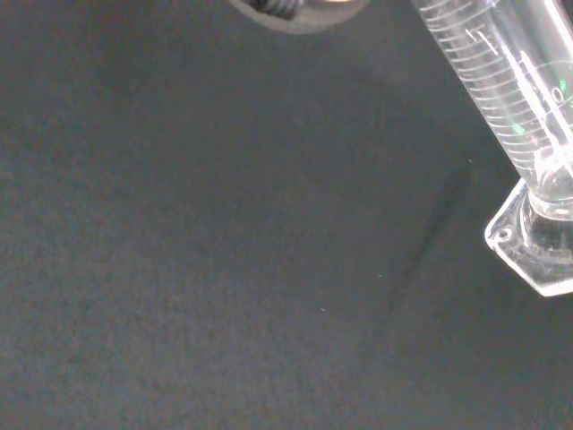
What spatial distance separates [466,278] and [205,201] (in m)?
0.173

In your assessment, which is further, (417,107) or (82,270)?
(417,107)

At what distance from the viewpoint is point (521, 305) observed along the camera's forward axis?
36.3 cm

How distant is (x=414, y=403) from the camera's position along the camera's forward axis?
1.150ft

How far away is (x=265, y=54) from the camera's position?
27.4cm

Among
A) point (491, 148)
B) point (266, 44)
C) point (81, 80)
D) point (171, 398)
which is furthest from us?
point (491, 148)

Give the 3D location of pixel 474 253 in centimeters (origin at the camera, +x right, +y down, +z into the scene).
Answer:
(11.6, 2.3, 34.3)

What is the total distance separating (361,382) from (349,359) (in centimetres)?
1.8

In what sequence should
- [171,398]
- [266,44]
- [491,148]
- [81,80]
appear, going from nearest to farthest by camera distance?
[81,80] < [266,44] < [171,398] < [491,148]

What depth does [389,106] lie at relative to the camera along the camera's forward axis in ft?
0.992

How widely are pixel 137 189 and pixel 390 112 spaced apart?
0.142 m

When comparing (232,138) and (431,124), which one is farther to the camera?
(431,124)

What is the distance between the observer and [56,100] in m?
0.248

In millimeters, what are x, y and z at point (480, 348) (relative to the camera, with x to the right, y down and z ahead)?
(125, 86, 359)

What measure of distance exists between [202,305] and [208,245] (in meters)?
0.033

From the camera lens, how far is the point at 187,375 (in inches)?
11.67

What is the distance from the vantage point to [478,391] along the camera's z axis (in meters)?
0.366

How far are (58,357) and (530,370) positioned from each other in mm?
300

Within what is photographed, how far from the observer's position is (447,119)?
1.037 feet

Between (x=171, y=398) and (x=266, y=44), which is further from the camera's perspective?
(x=171, y=398)

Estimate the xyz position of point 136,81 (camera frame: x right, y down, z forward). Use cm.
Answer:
(-7.1, -6.3, 25.7)

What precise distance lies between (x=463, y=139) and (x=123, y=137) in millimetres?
191

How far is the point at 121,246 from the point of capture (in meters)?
0.271
